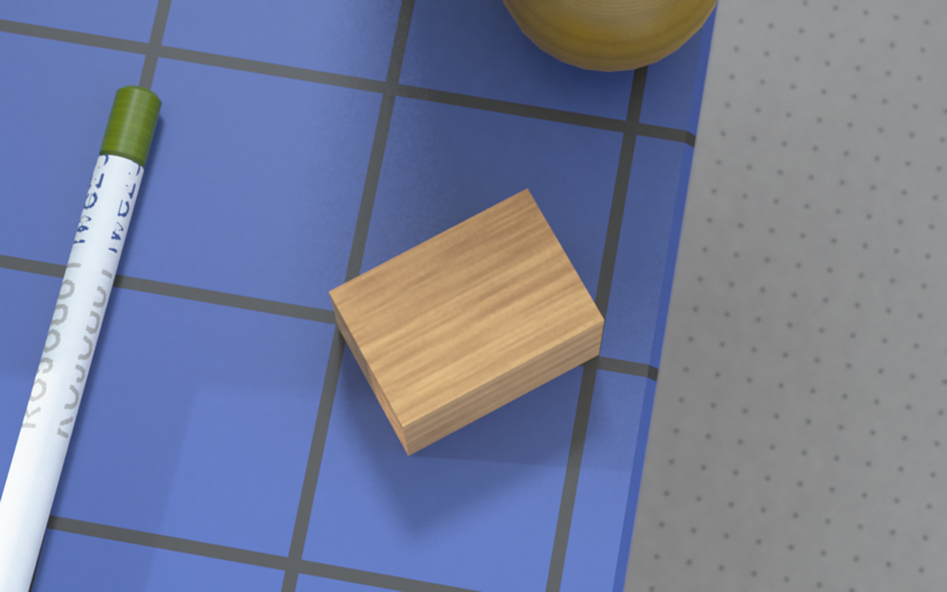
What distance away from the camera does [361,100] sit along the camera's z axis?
413mm

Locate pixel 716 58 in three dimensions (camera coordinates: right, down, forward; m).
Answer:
(0.156, -0.152, 1.389)

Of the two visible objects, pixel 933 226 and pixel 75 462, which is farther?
pixel 933 226

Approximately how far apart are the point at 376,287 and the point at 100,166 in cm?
6.2

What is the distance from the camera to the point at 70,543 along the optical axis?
39.0cm

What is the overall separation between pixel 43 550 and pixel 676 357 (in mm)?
965

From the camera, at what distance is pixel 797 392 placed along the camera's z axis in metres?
1.326

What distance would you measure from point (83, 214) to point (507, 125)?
81mm

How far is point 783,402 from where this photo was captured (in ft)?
4.346

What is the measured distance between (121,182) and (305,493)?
0.220ft

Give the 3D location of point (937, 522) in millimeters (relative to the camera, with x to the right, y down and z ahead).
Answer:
(279, 136, 1302)

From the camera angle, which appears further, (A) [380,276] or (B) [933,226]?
(B) [933,226]

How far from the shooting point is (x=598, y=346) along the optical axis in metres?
0.393

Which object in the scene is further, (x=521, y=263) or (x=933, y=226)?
(x=933, y=226)

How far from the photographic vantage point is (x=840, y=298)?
1.343 metres

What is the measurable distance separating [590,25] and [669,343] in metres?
0.961

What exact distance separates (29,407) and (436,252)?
79 mm

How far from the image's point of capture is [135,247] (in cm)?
40.6

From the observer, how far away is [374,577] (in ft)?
1.271

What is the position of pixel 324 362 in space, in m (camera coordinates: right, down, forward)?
(-0.027, 0.012, 0.399)

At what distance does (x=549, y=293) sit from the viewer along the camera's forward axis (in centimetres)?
37.8
